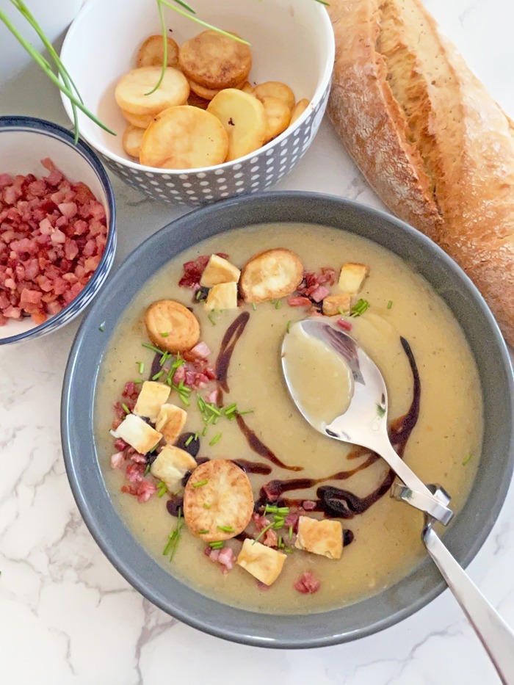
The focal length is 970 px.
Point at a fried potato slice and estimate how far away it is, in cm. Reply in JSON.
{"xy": [184, 139], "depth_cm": 40.3}
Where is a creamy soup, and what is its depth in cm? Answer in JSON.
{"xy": [288, 429], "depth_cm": 41.3}
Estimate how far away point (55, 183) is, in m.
0.437
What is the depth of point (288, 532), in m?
0.404
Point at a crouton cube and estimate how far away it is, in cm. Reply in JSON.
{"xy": [320, 537], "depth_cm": 39.7}
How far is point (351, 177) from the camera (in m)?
0.451
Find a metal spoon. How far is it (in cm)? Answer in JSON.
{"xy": [364, 412], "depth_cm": 40.8}
